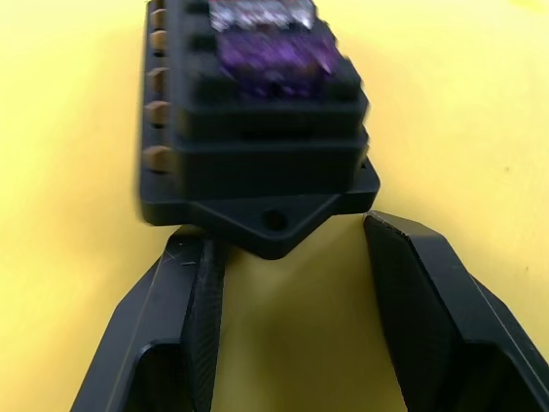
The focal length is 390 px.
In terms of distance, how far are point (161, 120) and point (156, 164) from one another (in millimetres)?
12

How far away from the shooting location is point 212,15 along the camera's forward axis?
0.084m

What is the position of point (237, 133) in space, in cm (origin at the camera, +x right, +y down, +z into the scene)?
(-0.7, -1.4, 7.2)

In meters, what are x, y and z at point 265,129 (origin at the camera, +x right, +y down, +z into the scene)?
(-0.002, -0.015, 0.073)

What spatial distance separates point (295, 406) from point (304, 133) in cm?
5.6

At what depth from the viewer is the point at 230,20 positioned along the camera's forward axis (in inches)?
3.23

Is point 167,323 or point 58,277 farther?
point 58,277

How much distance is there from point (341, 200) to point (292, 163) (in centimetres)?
1.4

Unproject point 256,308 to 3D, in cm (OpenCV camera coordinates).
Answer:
(-0.4, 2.4, 9.0)

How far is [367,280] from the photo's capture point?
0.097 metres

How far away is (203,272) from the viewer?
2.94 inches

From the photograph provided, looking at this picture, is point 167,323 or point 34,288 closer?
point 167,323

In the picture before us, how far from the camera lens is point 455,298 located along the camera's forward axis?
6.5cm

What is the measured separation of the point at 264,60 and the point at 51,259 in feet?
0.225

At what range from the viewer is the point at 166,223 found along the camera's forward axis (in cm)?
7.8

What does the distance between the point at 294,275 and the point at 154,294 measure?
0.038 meters

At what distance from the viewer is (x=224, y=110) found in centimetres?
6.9

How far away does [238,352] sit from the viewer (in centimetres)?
8.5

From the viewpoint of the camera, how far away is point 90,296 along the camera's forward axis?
0.285 feet
